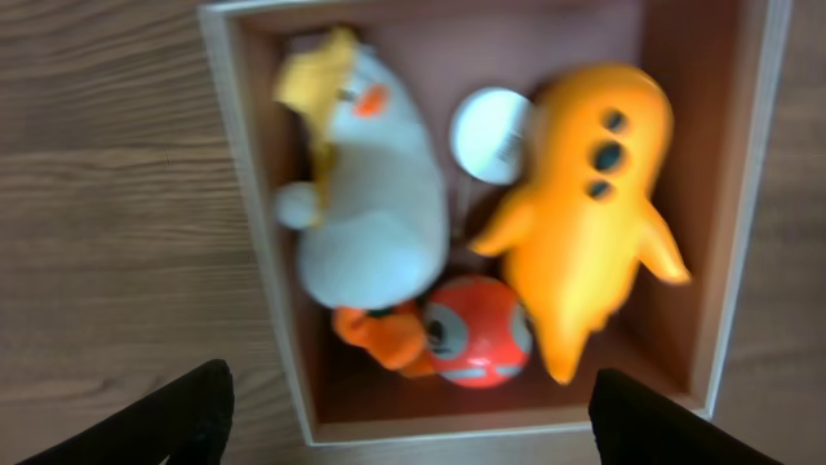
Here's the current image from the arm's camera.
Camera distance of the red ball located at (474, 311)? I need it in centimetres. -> The camera is 20.3 centimetres from the red ball located at (474, 311).
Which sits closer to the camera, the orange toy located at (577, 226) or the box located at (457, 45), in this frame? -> Closer: the orange toy
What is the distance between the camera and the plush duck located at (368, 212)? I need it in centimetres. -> Somewhere near 18.8 centimetres.
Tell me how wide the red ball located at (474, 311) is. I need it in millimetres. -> Best guess: 49 millimetres.
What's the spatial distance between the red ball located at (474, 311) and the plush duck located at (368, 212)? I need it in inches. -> Roughly 2.8 inches.
